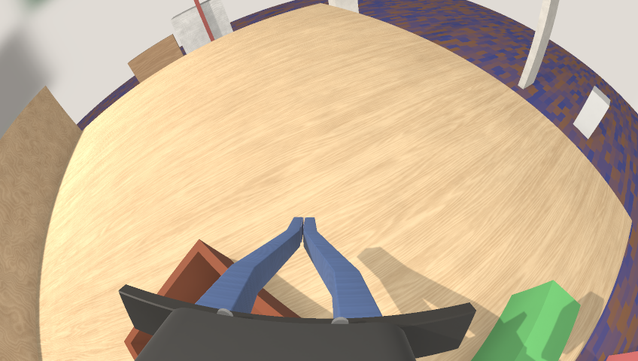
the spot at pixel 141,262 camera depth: 22.9 cm.
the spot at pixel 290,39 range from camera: 52.3 cm.
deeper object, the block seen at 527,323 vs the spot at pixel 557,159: The spot at pixel 557,159.
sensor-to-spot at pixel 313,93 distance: 35.5 cm.
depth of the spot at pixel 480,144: 24.9 cm.
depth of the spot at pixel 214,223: 24.7 cm.
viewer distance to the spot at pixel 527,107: 27.4 cm.
